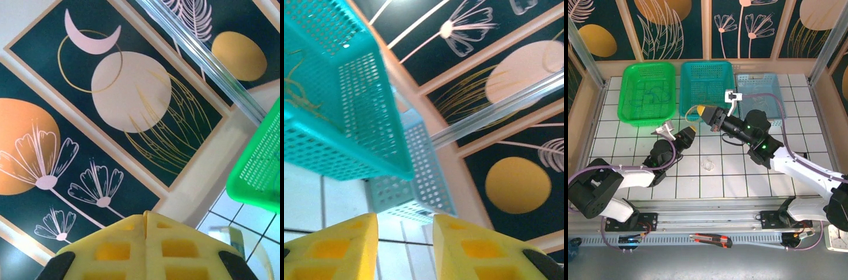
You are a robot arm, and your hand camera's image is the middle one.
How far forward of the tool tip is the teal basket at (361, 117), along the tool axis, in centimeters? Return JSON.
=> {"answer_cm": 29.8}
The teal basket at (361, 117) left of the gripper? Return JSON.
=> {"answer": true}
